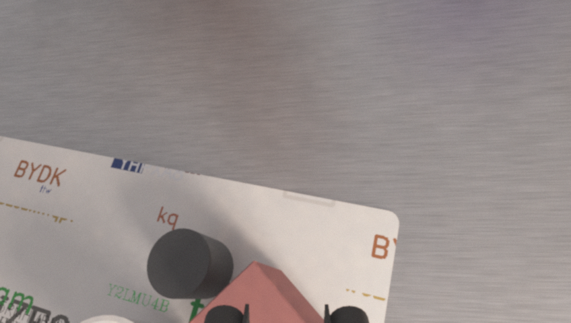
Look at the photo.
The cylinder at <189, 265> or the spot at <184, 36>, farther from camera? The spot at <184, 36>
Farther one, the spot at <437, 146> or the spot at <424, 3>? The spot at <424, 3>
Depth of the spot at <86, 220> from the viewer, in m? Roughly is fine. 0.34 m
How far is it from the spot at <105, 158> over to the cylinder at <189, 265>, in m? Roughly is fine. 0.17 m
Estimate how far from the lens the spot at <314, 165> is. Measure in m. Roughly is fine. 0.32 m
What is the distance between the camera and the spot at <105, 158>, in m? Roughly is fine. 0.36 m
